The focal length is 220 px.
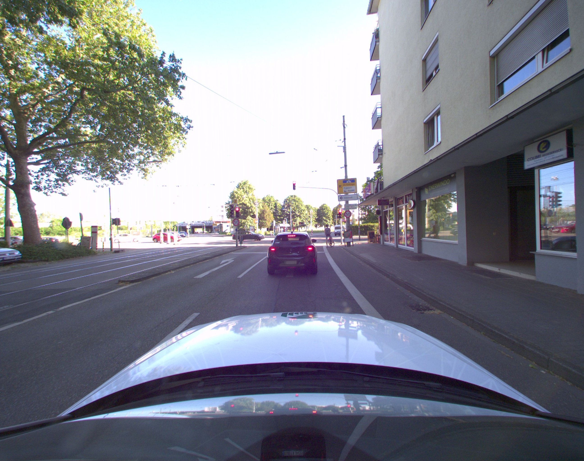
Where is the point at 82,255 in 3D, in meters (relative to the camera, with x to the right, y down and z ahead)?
(-15.02, 1.83, 15.37)

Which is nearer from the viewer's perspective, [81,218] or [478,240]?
[478,240]

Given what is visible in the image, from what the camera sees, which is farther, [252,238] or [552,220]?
[252,238]

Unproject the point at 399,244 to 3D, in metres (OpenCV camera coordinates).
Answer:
(6.33, 0.92, 13.39)

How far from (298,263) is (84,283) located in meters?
6.35

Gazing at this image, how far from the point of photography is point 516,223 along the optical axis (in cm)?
708

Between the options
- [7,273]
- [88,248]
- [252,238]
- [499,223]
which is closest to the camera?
[499,223]

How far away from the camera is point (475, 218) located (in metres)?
7.02

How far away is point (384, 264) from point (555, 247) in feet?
14.0

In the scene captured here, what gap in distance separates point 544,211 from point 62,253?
22.6m

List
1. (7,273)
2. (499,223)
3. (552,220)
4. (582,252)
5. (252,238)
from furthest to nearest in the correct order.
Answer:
(252,238) → (7,273) → (499,223) → (552,220) → (582,252)

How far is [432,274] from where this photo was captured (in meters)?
6.12

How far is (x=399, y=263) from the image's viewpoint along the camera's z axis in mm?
8109

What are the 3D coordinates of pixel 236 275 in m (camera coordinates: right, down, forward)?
(-1.96, 1.52, 7.23)

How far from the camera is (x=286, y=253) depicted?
7.20 meters

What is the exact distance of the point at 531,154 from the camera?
189 inches

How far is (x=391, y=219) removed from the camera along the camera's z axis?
15.1 metres

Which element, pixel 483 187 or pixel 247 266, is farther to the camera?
pixel 247 266

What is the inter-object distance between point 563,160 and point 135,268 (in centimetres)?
1323

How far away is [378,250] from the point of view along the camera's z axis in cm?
1269

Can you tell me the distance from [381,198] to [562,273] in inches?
388

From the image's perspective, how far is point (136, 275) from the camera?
6.88 metres

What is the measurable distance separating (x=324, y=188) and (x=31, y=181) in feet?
70.5
